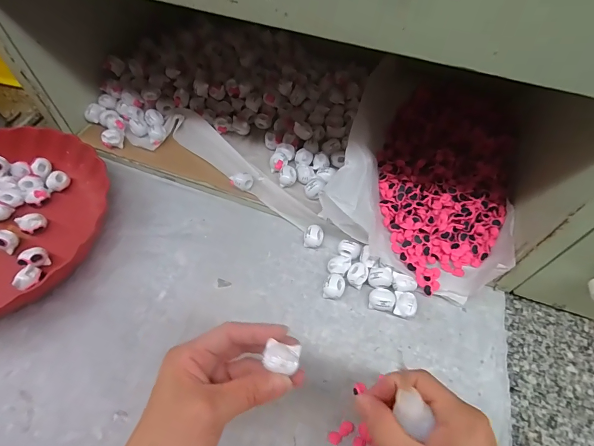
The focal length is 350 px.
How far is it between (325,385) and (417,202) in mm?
217

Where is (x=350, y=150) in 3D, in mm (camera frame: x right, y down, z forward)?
(58, -79, 380)

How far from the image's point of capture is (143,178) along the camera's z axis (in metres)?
0.45

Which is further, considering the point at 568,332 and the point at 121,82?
the point at 121,82

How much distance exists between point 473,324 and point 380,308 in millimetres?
96

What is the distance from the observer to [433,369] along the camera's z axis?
335 millimetres

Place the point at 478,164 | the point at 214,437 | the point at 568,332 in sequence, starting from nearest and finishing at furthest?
1. the point at 214,437
2. the point at 568,332
3. the point at 478,164

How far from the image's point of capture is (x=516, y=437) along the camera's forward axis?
0.997 ft

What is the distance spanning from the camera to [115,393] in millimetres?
317

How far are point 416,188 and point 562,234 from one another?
0.15m

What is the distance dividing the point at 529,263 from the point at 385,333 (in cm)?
15.0

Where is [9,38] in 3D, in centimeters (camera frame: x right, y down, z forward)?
(-30.1, -19.3, 36.6)

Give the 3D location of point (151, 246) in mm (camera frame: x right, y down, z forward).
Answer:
(-166, 27, 400)

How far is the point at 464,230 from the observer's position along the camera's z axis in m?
0.38

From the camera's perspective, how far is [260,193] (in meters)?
0.42

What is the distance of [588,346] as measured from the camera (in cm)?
35.1

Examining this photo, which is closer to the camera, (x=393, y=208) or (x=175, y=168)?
(x=393, y=208)

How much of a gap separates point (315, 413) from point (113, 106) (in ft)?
1.51

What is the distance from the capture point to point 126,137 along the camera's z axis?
46.3 cm

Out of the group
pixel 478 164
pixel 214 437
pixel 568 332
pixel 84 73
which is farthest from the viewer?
pixel 84 73

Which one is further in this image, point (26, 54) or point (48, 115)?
point (48, 115)

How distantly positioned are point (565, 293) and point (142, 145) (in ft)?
1.68

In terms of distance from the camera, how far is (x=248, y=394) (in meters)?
0.23
